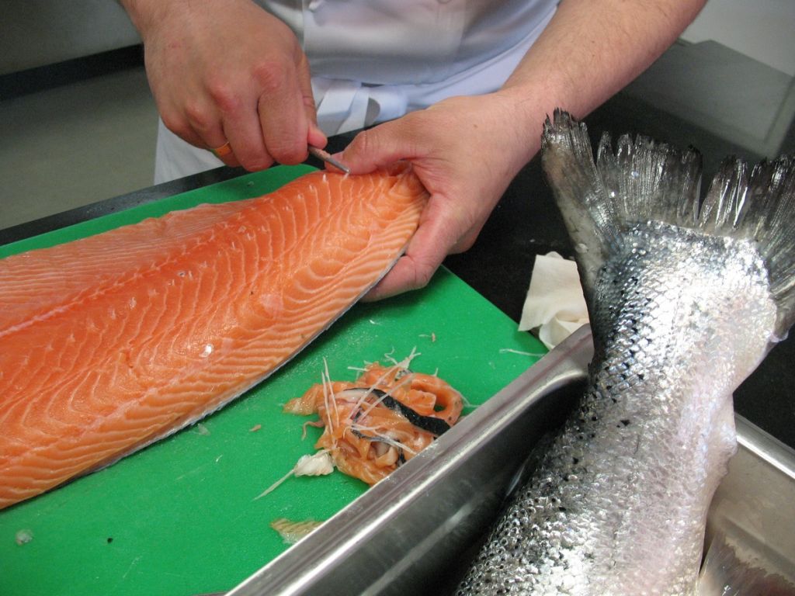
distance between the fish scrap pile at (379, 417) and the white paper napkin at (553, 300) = 16 cm
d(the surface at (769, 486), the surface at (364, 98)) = 50 cm
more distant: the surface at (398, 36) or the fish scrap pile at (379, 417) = The surface at (398, 36)
